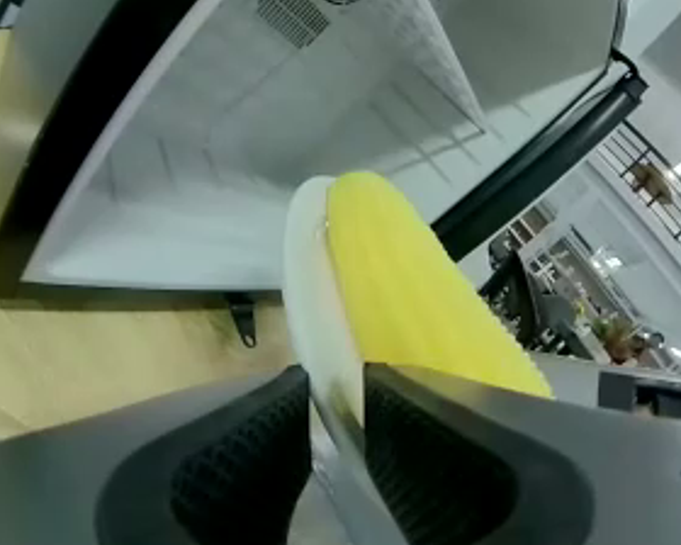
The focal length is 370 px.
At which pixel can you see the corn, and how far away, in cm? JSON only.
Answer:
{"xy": [414, 278], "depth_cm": 13.3}

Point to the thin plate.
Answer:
(310, 302)

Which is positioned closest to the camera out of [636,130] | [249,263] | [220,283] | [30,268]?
[30,268]

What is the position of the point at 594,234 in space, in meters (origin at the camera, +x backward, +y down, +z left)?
(-5.505, -0.472, -4.268)

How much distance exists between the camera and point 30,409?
171 millimetres

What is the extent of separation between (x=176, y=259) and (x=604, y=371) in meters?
0.265

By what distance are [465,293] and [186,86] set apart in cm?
34.7

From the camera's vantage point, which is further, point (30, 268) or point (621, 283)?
point (621, 283)

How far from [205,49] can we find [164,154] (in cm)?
11.4

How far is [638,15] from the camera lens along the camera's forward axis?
418mm

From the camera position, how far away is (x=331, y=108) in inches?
18.45

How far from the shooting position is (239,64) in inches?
13.43

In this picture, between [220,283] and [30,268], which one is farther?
[220,283]

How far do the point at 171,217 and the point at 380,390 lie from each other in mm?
239

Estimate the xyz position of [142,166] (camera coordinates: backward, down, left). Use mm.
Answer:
(-276, -84, 168)

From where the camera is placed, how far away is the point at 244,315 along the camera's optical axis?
0.339 meters

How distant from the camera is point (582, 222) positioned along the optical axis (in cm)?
557.4

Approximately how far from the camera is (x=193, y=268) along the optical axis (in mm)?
270

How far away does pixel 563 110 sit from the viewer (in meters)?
0.357
